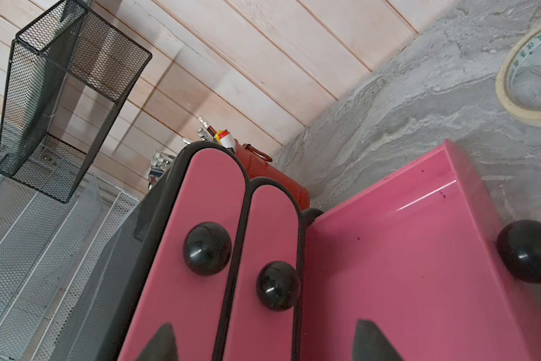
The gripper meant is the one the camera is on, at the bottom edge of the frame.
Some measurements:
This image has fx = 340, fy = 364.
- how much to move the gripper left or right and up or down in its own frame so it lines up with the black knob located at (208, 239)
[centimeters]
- It's 3.8 centimeters left and 5.3 centimeters down in the gripper's frame.
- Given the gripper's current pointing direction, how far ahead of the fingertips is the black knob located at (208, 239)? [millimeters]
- About 101 millimeters along the axis.
